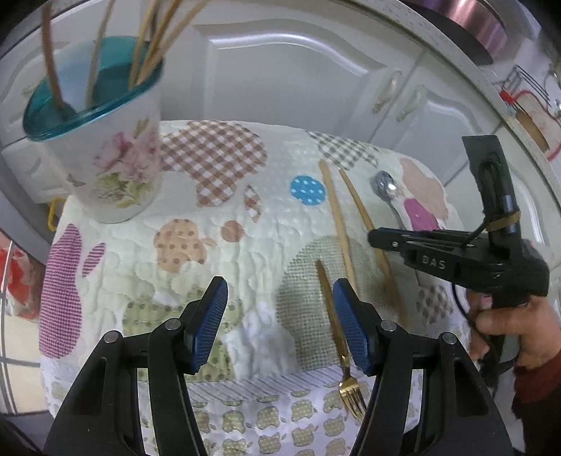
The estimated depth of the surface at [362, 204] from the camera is 25.0 cm.
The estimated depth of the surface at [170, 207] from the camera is 18.7 cm.
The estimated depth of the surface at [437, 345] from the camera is 6.1 cm.
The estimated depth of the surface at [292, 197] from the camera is 22.7 cm.
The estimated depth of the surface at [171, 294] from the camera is 14.9 cm.
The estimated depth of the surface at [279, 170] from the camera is 24.3 cm.
